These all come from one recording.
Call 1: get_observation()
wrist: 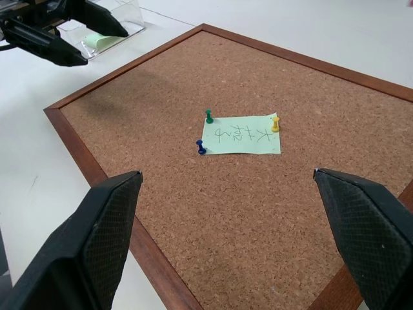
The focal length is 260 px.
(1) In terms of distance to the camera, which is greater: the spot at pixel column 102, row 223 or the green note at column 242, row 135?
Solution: Farther: the green note at column 242, row 135
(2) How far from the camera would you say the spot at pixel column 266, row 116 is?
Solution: The depth is 25.8cm.
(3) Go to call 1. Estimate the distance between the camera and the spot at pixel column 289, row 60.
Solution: 31.9cm or so.
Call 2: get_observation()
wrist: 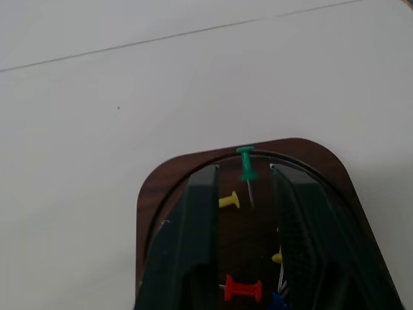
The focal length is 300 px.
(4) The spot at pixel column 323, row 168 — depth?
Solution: Somewhere near 14.5cm.
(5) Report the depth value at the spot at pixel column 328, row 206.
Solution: About 6.7cm from the camera.
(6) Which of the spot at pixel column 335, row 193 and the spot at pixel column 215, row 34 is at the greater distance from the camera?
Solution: The spot at pixel column 215, row 34 sits farther back.
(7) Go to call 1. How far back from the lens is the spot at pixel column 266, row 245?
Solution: 17.5cm, roughly.
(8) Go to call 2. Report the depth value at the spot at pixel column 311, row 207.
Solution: 6.7cm or so.
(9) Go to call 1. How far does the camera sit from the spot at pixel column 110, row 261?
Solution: It's 6.9cm away.
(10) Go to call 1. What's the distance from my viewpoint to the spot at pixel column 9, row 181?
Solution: Somewhere near 27.1cm.
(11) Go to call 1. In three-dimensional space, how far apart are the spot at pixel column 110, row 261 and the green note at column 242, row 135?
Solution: Looks like 19.4cm.
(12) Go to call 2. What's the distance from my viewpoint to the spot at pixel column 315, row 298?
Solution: It's about 6.2cm away.
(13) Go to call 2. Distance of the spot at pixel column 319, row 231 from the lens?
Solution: I'd estimate 6.2cm.
